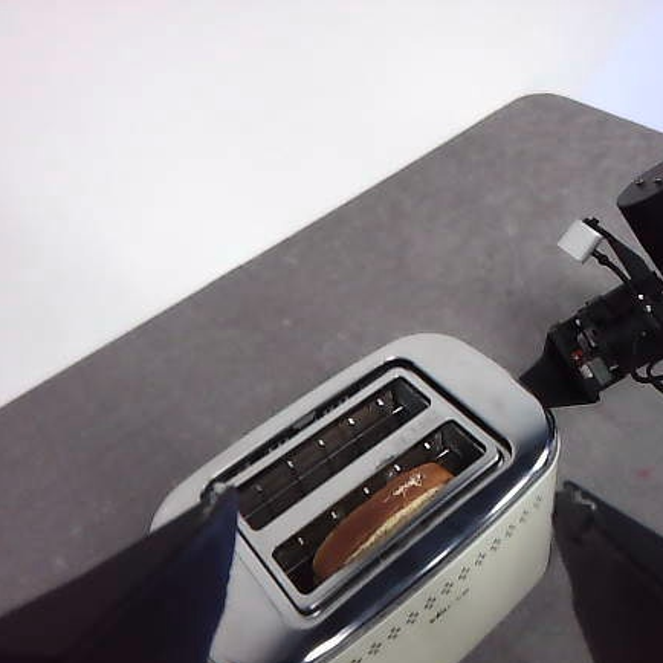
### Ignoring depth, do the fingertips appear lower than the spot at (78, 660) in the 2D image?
No.

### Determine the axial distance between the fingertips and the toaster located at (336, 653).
Around 17 centimetres.

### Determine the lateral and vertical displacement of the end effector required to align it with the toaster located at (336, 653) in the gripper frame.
3 centimetres to the left, 20 centimetres down.

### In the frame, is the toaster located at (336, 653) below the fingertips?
Yes.

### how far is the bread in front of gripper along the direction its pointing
Around 24 centimetres.

